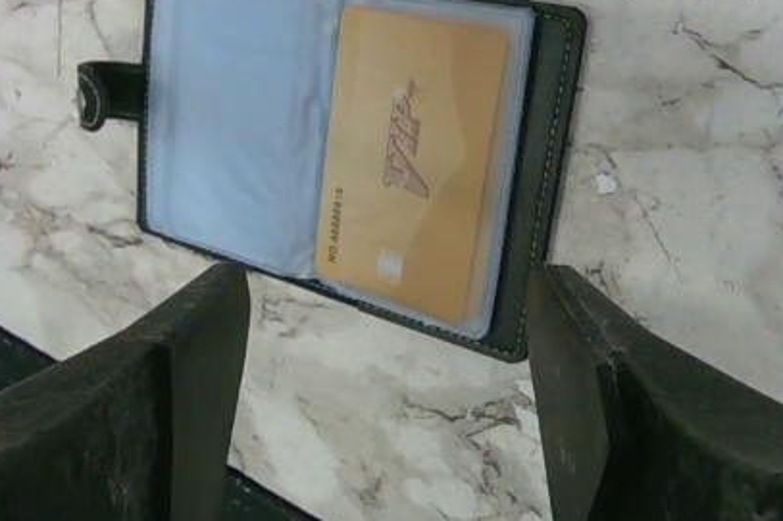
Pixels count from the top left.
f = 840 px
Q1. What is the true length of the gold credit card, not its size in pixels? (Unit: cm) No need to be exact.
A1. 9

